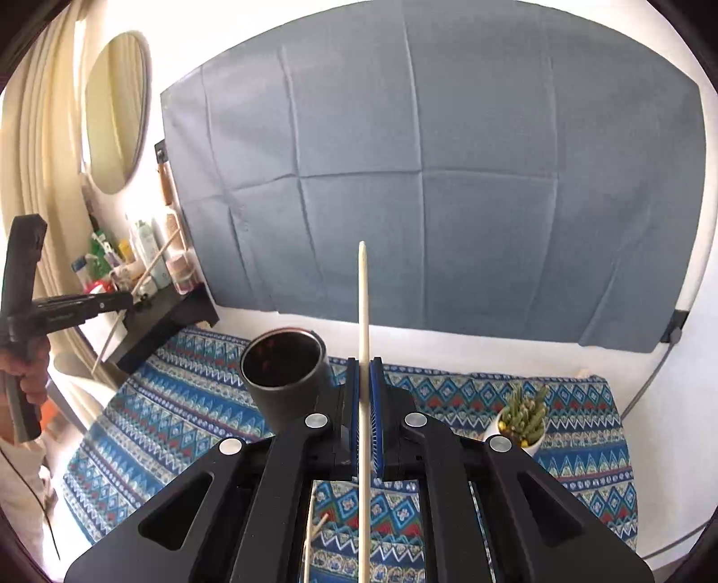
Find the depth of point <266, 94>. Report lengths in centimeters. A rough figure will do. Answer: 37 centimeters
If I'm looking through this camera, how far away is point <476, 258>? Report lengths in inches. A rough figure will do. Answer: 16 inches
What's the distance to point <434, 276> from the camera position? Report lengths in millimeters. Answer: 463 millimeters
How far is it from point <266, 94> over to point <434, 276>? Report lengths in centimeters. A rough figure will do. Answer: 44 centimeters
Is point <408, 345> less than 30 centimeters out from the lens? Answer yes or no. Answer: no
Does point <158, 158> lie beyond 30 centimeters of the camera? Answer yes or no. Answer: yes
